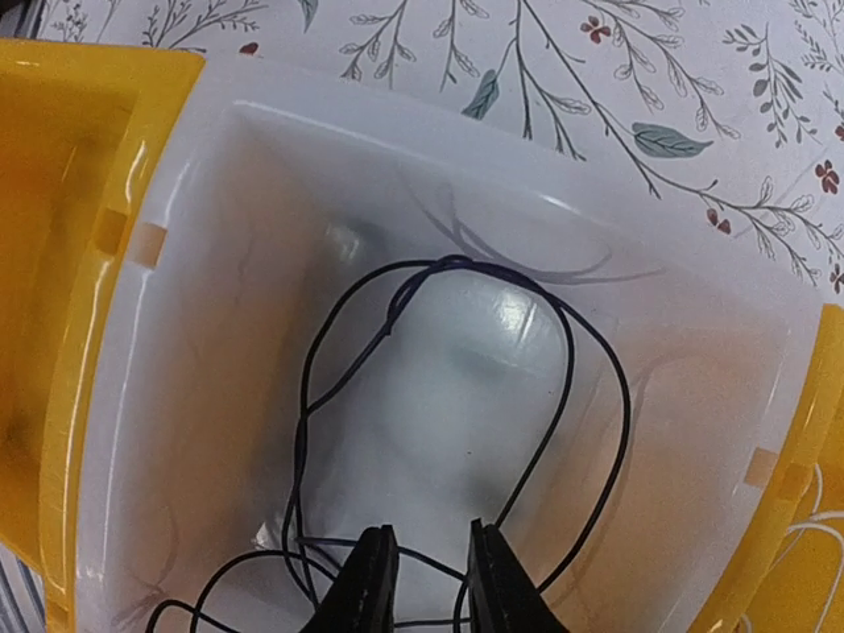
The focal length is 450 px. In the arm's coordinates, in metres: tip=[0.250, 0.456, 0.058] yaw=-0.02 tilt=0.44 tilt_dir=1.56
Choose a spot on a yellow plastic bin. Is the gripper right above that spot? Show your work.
Yellow plastic bin: at (81, 211)
Going straight down, the gripper lands at: (429, 476)
Gap right in the image ≈ -0.135 m
Gap up in the image ≈ 0.094 m
Image right, in the arm's axes = (cos(yaw), sin(yaw)) = (cos(-0.02), sin(-0.02)) = (1.000, -0.020)
Image up, in the arm's axes = (-sin(yaw), cos(yaw)) = (0.020, 1.000)
Move = gap right × image right + gap up × image up = -0.135 × (1.000, -0.020) + 0.094 × (0.020, 1.000) = (-0.133, 0.097) m
Target = tip + move = (0.250, 0.456) + (-0.133, 0.097) = (0.117, 0.553) m
Length of the move = √((-0.133)² + 0.097²) = 0.165 m
Lined up (within 0.02 m)? 0.165 ≥ 0.02, so no
